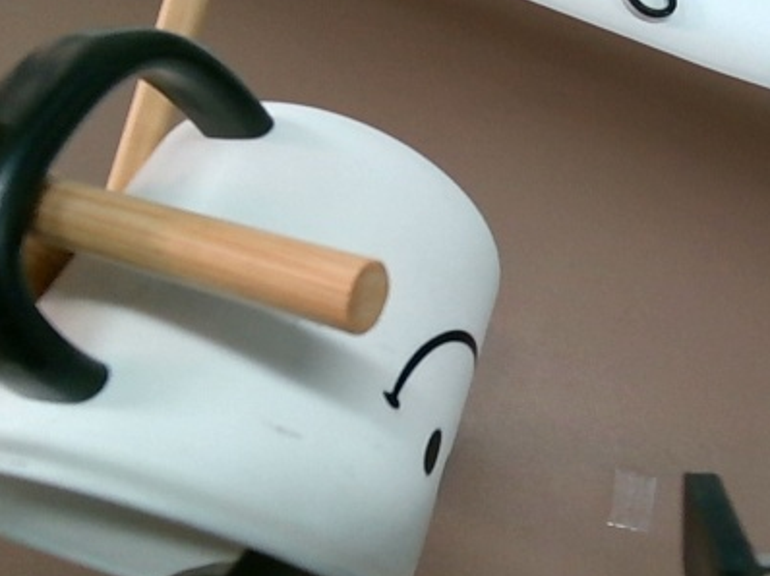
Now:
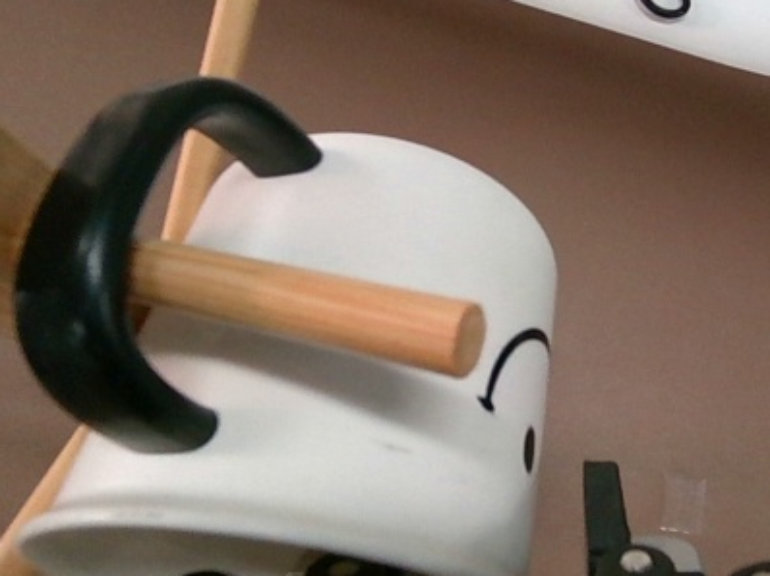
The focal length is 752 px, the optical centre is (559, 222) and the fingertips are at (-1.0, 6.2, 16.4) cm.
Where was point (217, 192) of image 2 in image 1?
[164, 149]
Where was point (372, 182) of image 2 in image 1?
[319, 154]
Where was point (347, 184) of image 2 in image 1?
[294, 153]
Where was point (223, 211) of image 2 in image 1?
[166, 167]
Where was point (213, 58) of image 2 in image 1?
[169, 15]
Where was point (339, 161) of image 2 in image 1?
[290, 131]
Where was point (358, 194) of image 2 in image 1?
[304, 163]
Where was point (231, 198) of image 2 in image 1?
[176, 155]
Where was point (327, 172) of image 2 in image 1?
[277, 141]
